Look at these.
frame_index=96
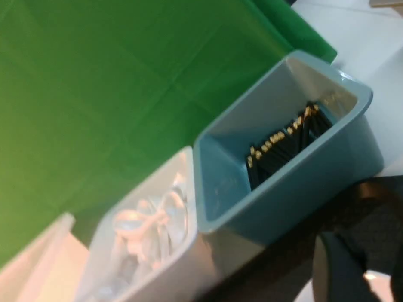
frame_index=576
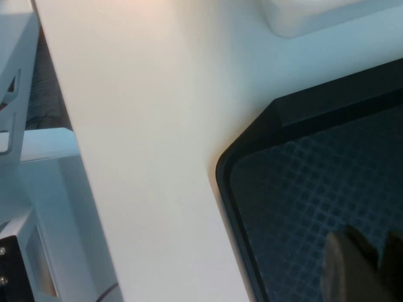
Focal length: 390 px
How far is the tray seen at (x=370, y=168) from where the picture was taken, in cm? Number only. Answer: 34.0
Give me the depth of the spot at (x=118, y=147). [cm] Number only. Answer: 34.8
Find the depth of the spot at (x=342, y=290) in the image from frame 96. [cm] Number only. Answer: 8.6
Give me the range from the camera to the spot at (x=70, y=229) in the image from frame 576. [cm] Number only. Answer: 68.4
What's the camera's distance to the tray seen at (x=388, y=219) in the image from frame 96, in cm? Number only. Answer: 33.7
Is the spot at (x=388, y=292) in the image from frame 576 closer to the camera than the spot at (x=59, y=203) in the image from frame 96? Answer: Yes
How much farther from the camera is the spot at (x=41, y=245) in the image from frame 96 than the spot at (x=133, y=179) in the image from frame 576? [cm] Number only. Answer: 31.6
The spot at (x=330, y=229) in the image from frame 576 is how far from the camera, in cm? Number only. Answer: 33.9
